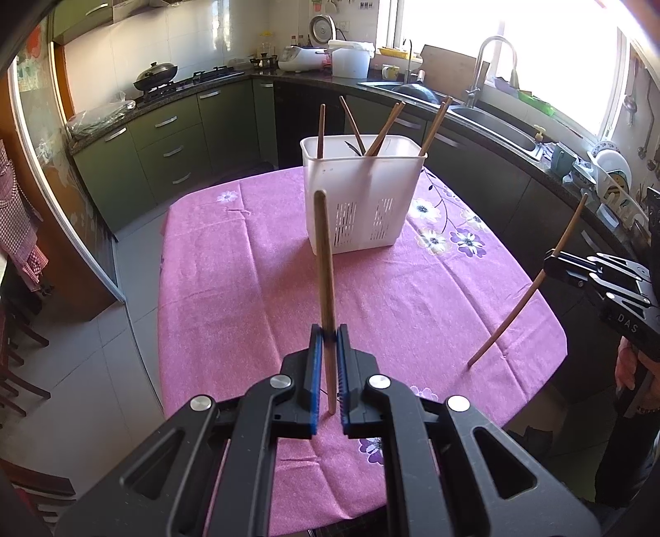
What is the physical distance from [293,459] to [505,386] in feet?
0.896

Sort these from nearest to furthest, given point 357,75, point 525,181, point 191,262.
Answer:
point 191,262, point 525,181, point 357,75

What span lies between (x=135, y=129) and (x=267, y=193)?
4.406 ft

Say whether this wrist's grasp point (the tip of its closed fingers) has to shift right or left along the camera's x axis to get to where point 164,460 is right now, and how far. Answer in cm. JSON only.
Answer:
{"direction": "left", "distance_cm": 4.4}

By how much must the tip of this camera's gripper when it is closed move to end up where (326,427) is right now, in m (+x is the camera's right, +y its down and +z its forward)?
(-0.001, 0.127, 0.096)

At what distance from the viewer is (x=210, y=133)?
140.5 cm

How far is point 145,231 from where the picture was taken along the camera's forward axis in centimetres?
141.1

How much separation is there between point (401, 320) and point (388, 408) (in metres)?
0.251

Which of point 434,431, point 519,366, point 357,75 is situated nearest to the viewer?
point 434,431

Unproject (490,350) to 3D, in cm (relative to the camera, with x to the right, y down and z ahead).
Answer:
(21.9, 10.7, 27.8)

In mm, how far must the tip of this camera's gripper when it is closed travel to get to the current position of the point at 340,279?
215

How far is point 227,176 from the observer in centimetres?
174.1

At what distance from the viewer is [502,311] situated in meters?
0.315

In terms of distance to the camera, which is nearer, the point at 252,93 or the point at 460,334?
the point at 460,334

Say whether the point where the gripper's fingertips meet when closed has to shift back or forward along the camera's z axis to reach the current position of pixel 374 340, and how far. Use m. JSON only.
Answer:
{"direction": "forward", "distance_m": 0.160}

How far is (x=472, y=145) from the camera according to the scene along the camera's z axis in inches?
25.56

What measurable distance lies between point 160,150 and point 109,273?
2.675 ft

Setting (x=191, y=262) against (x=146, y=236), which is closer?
(x=191, y=262)

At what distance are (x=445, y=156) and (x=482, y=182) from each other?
158mm

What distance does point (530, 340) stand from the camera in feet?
0.924

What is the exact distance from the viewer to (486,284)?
1.133 ft

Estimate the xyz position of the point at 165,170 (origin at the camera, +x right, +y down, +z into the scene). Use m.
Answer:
(-1.075, -0.665, 1.342)

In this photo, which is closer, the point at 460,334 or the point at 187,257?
the point at 460,334

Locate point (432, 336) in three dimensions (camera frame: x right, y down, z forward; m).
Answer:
(0.133, 0.082, 0.294)

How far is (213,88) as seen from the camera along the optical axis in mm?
1181

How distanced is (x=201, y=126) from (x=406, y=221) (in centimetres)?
157.1

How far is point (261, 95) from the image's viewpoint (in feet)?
4.407
